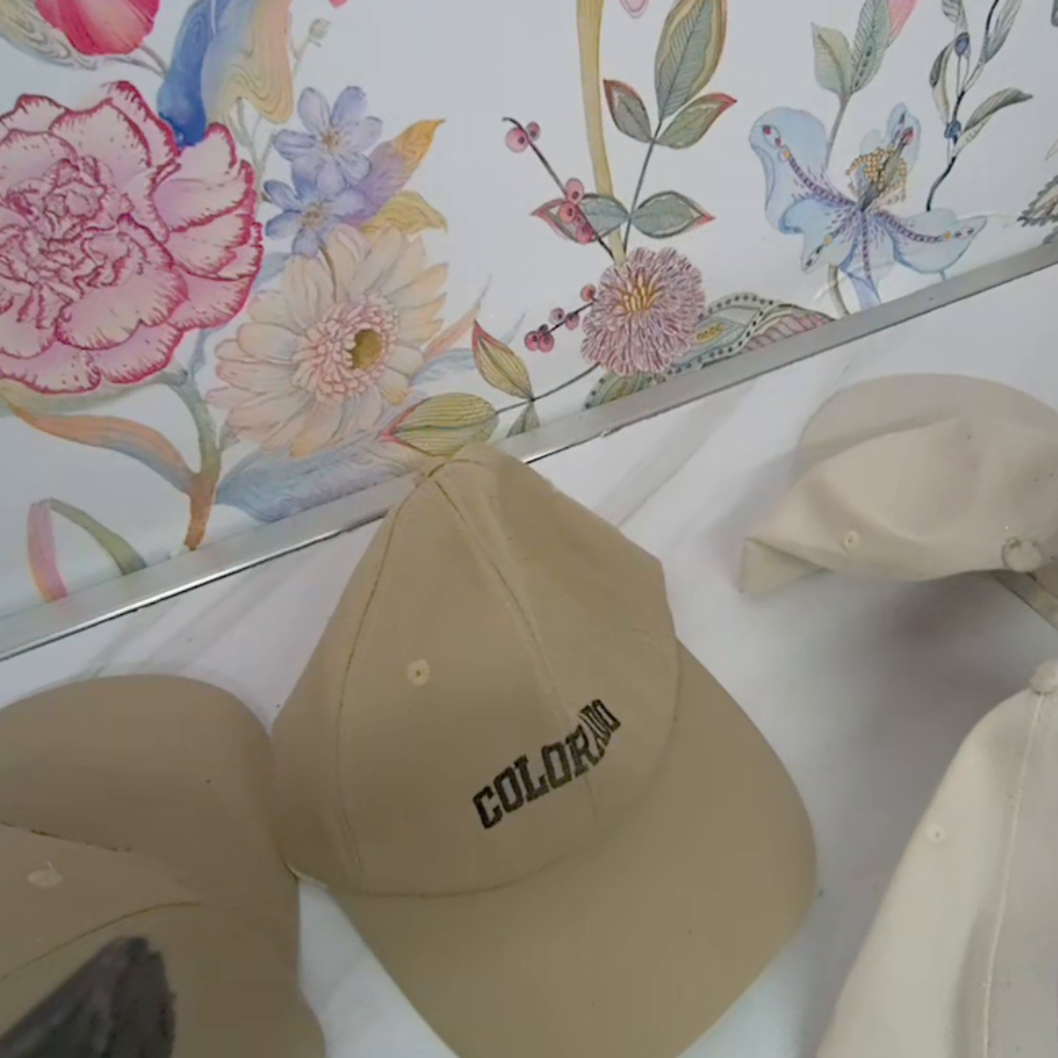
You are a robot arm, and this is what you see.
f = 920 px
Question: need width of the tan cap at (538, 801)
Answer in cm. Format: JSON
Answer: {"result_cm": 19.9}

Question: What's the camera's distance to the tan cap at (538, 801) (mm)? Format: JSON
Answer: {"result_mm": 339}

